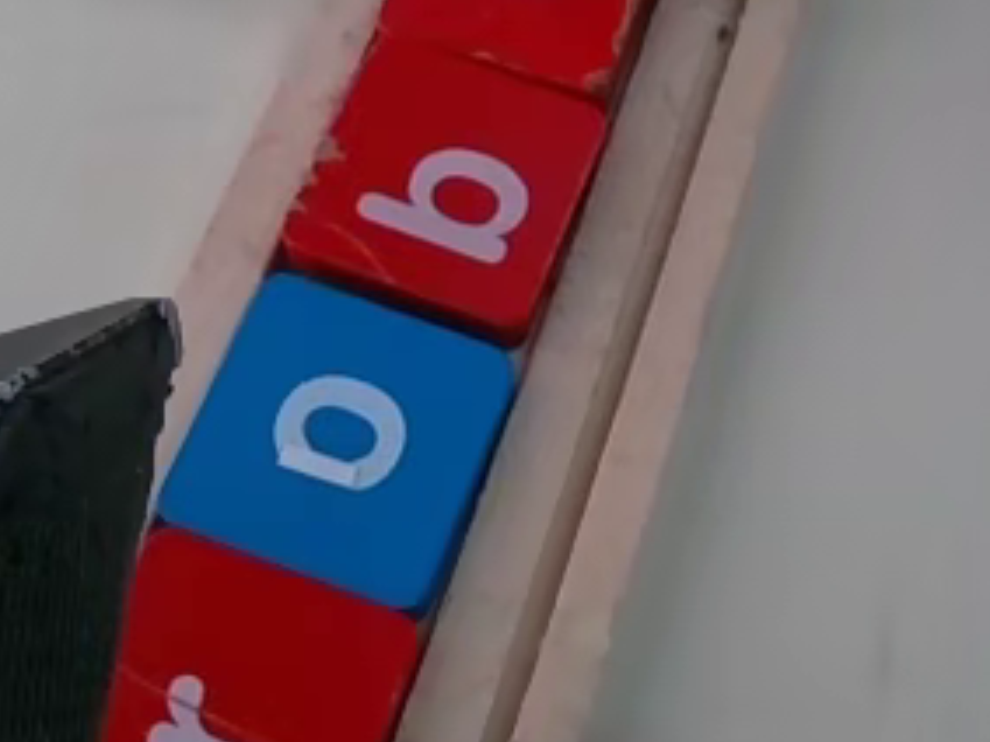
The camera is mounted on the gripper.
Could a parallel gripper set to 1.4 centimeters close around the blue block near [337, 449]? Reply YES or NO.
NO
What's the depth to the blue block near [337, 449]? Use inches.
5.8 inches
